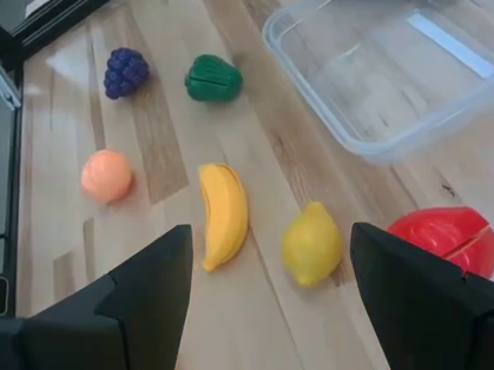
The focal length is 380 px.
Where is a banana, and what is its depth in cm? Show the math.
Pixel: (223, 191)
Edge pixels: (221, 164), (226, 261)
Span in the image = √((226 − 221)² + (261 − 164)²) = 97 px
Real span ≈ 8.4 cm
Depth = focal length × real span ÷ span in the image = 380 × 8.4 ÷ 97 = 32.9 cm
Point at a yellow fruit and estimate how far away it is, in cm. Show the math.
Pixel: (311, 244)
Edge pixels: (293, 220), (331, 273)
Span in the image = √((331 − 293)² + (273 − 220)²) = 65 px
Real span ≈ 4.4 cm
Depth = focal length × real span ÷ span in the image = 380 × 4.4 ÷ 65 = 25.7 cm
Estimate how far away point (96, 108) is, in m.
0.500
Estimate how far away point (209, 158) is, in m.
0.380
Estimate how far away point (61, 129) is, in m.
0.514
